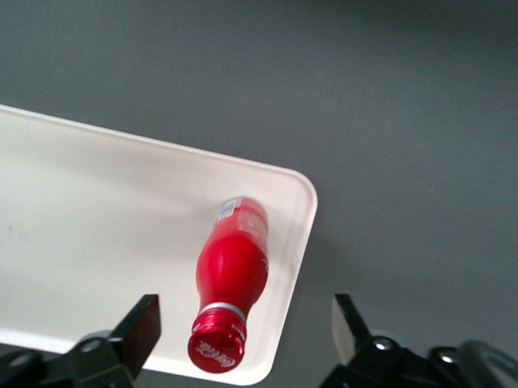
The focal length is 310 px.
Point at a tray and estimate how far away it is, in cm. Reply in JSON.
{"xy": [108, 212], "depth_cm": 30.6}
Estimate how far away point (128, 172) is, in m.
0.297
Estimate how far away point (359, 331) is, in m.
0.107
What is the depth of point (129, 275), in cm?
32.2
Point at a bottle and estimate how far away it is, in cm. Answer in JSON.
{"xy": [232, 262], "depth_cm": 18.6}
